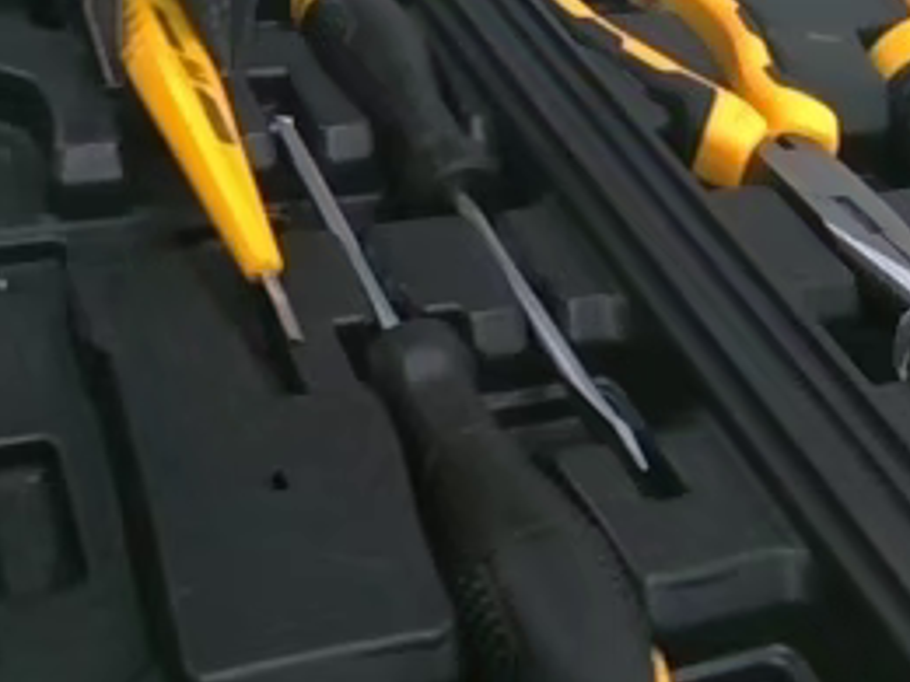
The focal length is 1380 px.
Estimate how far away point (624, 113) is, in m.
0.29
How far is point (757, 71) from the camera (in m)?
0.31
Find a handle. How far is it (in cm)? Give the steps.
Position in the image: (551, 613)
Opposite edges: (452, 582), (593, 528)
Span in the image = √((593 − 452)² + (582 − 528)²) = 151 px
Real span ≈ 2.2 cm
Distance from the camera = focal length × real span / span in the image = 1380 × 2.2 / 151 = 20.1 cm
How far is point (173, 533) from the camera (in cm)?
19.8
